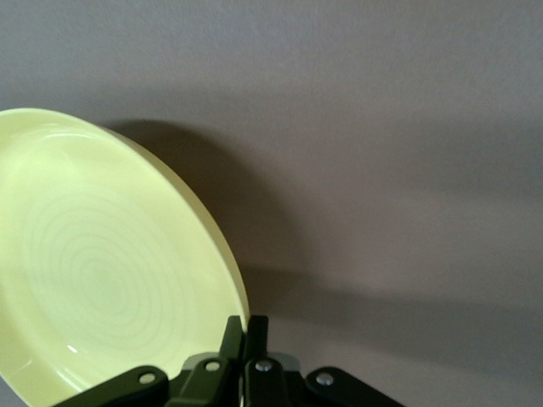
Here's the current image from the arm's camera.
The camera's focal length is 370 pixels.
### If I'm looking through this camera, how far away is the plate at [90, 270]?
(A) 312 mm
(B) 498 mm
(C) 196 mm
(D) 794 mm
C

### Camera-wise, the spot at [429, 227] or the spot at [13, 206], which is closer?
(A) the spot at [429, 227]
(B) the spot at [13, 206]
A

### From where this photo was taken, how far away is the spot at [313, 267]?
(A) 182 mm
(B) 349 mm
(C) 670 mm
A

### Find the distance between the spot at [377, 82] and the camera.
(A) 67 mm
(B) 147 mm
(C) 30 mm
B

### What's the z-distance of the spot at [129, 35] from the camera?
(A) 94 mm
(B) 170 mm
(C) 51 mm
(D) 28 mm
B

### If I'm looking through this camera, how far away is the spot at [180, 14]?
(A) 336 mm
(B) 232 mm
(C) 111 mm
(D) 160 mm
D

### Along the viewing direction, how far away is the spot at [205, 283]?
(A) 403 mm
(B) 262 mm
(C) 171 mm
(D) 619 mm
C

